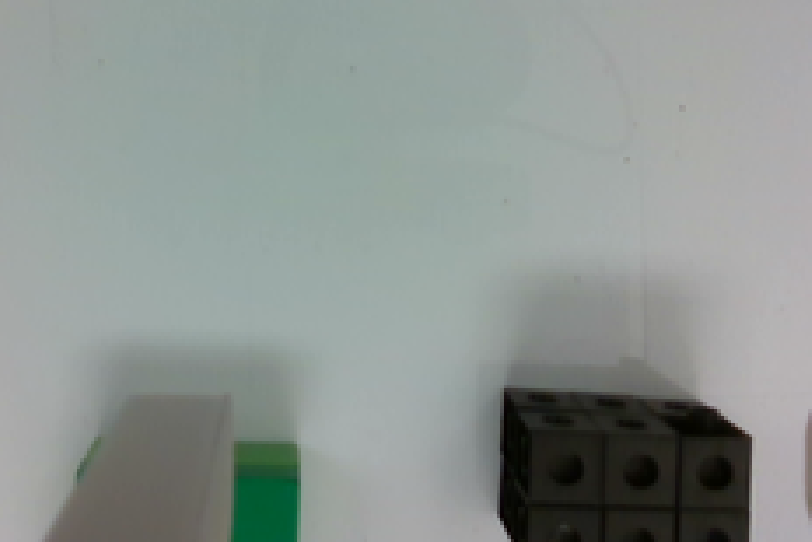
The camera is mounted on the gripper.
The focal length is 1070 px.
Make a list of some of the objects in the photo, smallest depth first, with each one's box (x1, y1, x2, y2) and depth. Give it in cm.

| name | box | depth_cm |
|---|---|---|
| black cube block | [595, 413, 679, 507] | 27.8 |
| black cube block | [668, 409, 752, 511] | 28.0 |
| black cube block | [508, 409, 602, 507] | 28.0 |
| black cube block | [574, 392, 648, 416] | 30.1 |
| black cube block | [500, 388, 581, 458] | 30.2 |

